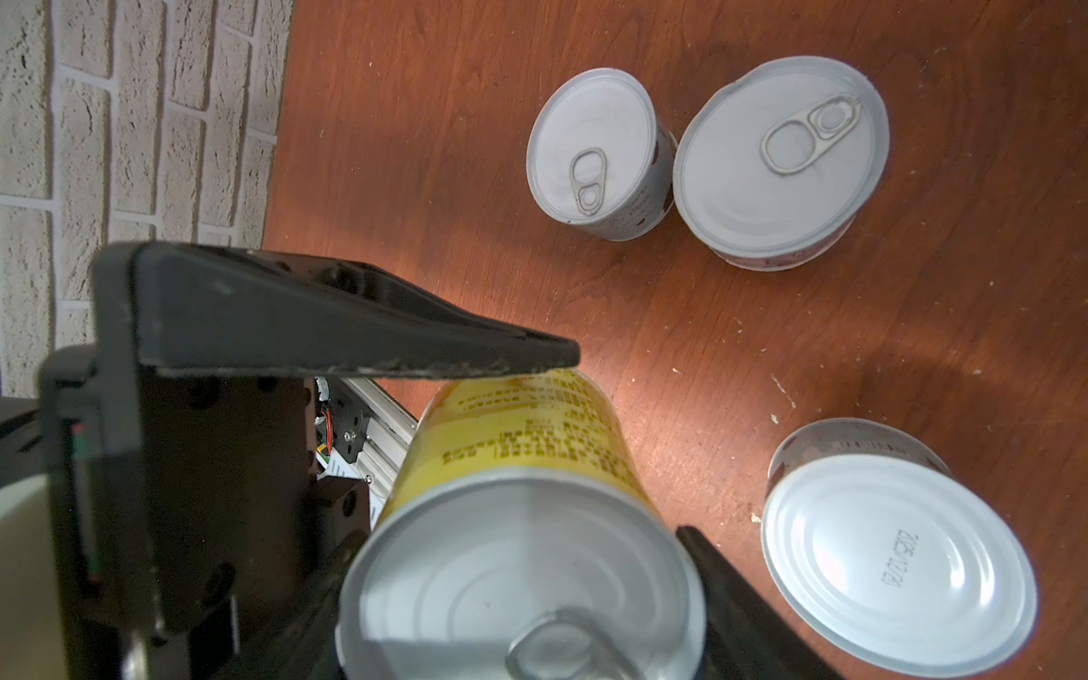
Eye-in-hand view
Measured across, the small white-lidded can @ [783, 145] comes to 7 centimeters.
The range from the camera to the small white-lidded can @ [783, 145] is 16 centimeters.
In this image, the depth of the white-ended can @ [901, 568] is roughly 14 centimeters.
